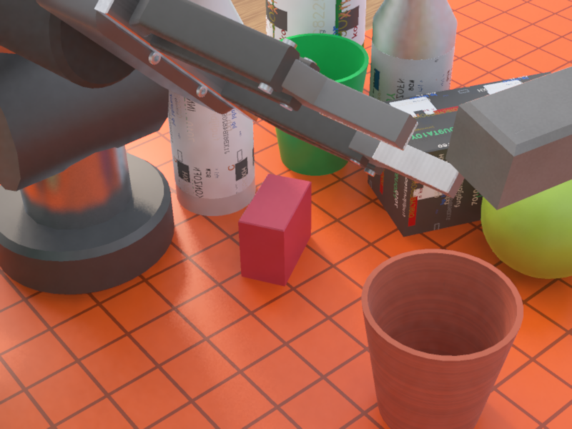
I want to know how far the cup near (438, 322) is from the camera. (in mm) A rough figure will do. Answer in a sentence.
It's roughly 492 millimeters from the lens.
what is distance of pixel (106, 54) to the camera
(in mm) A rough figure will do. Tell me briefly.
Roughly 373 millimeters from the viewpoint.
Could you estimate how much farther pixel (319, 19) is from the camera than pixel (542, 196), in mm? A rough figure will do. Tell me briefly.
By about 135 millimeters.
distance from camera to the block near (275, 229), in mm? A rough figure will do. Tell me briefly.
About 537 millimeters.
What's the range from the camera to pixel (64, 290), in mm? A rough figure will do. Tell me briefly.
554 millimeters from the camera.
